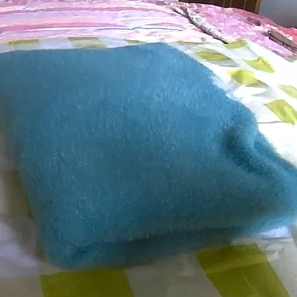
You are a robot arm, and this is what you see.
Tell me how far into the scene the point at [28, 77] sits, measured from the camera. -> 11.3 inches.
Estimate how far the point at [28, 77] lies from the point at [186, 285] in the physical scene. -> 8.1 inches.
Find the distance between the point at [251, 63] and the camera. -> 27.3 inches.
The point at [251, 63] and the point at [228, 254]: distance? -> 21.1 inches.
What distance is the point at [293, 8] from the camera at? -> 87.0 inches.
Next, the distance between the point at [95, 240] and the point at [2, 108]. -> 5.8 inches.
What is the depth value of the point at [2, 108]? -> 10.5 inches.
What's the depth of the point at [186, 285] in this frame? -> 8.4 inches.
